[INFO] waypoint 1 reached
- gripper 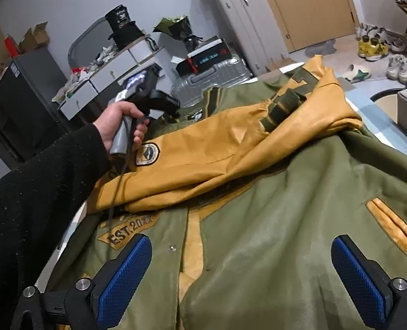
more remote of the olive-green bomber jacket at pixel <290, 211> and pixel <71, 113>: pixel <71, 113>
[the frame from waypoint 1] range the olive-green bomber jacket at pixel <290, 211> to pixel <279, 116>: 5 inches
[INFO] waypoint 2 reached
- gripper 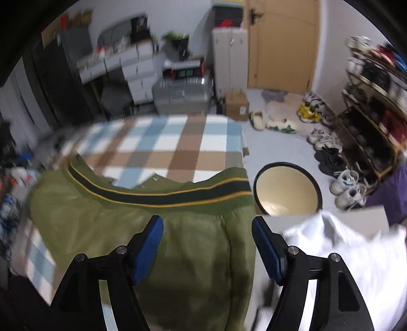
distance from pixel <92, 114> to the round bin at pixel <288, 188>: 79 inches
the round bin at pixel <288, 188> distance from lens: 20 inches
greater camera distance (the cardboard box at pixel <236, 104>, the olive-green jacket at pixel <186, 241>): the cardboard box
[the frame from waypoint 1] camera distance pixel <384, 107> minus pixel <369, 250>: 12 inches
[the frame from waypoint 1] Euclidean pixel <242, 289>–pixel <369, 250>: 4 inches
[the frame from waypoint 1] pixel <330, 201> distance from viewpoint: 7 inches
